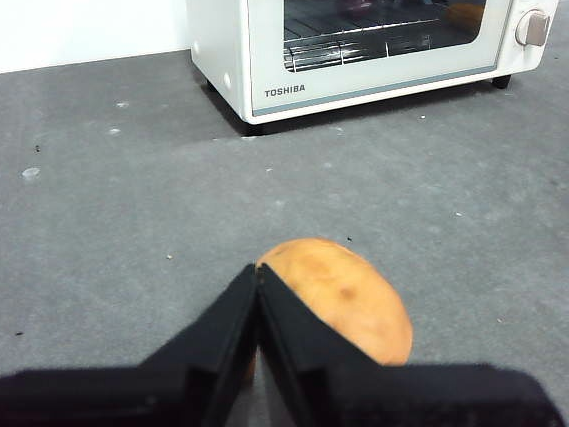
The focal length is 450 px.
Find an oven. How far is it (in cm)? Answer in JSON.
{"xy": [370, 28], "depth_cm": 43.7}
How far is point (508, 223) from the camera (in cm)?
33.5
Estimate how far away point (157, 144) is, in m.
0.460
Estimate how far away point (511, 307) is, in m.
0.270
